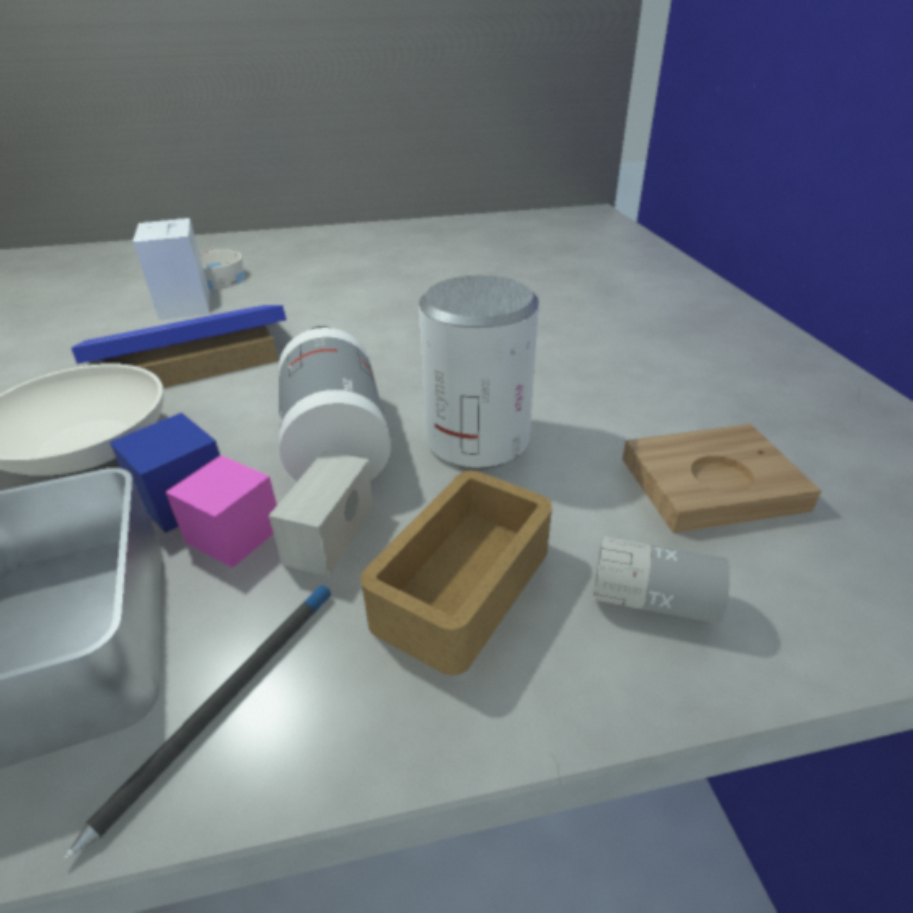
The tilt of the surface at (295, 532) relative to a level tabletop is 90 degrees.
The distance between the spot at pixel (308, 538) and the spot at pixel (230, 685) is 8 centimeters.
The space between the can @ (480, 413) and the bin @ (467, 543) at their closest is 4 centimeters.
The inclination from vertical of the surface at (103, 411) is 61 degrees.
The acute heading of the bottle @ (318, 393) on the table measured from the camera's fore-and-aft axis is 13 degrees.
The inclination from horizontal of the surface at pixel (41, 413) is 40 degrees.
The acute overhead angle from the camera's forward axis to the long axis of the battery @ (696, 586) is 74 degrees.
